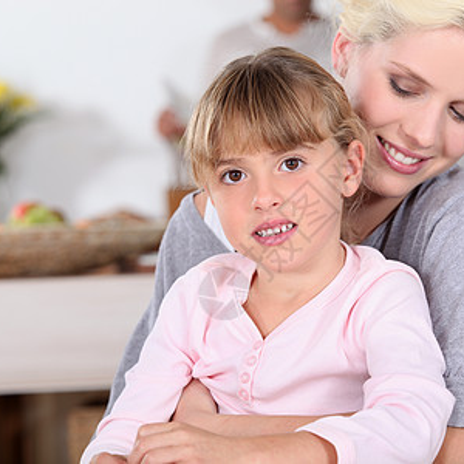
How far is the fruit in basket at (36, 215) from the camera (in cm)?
243.8
